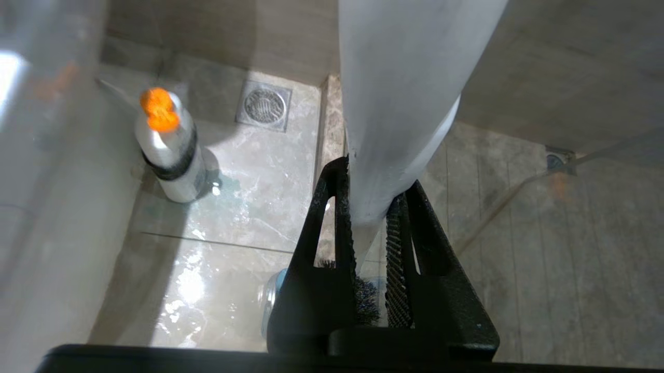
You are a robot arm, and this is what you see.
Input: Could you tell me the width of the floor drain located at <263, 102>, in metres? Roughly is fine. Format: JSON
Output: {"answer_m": 0.10}
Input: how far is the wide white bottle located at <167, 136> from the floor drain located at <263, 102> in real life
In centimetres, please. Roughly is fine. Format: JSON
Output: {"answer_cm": 34}
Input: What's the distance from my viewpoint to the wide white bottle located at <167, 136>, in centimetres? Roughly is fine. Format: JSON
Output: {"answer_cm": 38}
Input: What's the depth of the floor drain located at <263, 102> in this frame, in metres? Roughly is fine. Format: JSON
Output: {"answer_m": 0.69}
